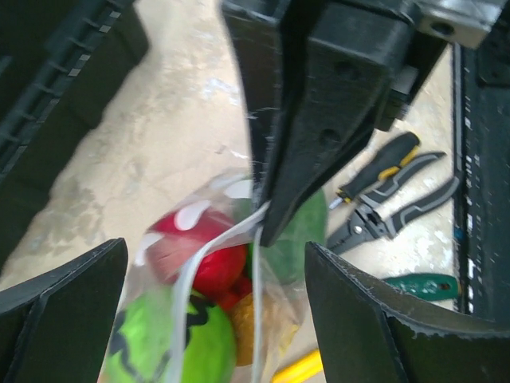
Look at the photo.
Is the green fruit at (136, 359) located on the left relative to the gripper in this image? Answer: yes
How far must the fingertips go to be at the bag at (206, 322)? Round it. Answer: about 7 cm
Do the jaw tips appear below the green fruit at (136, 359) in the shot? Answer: no
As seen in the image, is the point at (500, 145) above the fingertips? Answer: yes
